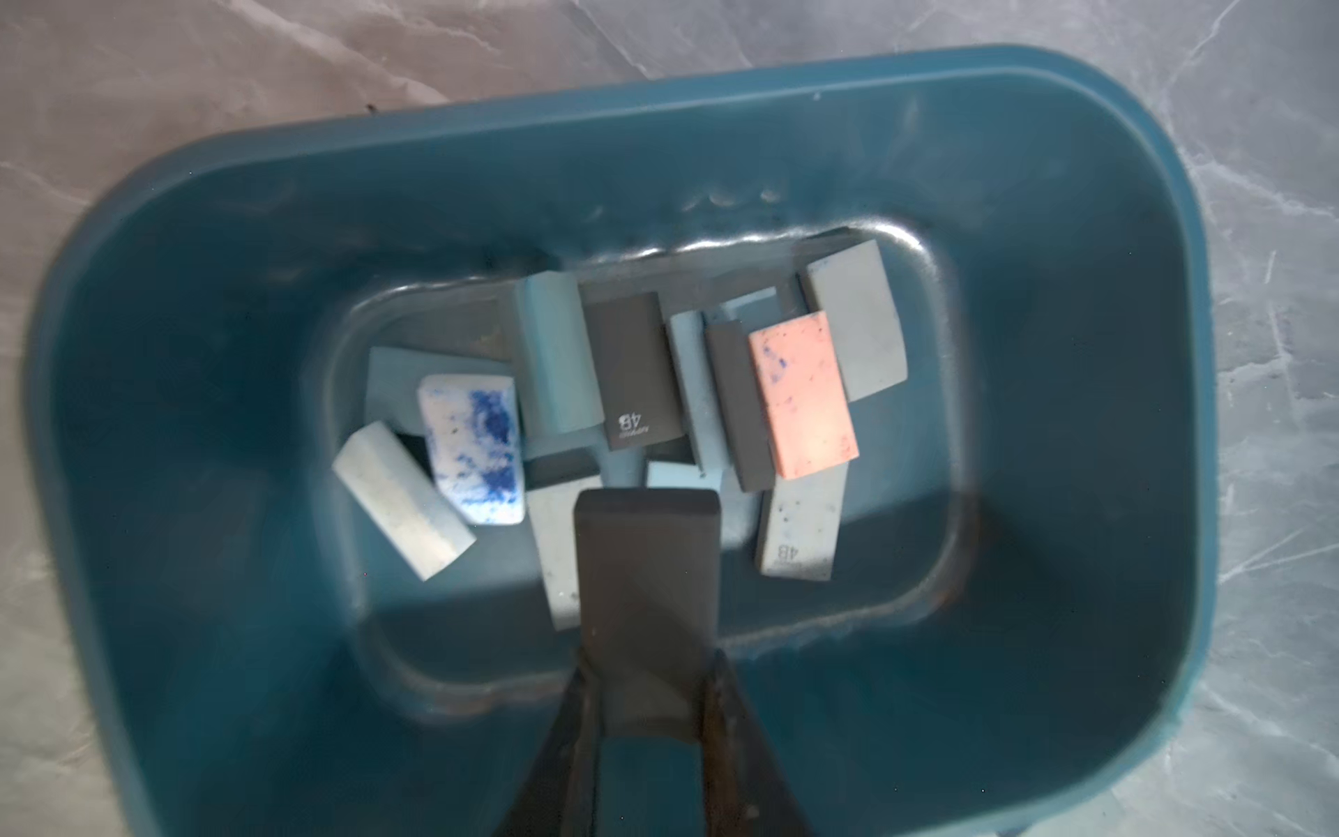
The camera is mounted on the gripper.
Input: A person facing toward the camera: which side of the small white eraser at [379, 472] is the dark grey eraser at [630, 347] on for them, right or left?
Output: Left
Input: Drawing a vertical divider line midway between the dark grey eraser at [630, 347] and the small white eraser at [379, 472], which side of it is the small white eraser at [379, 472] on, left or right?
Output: Left
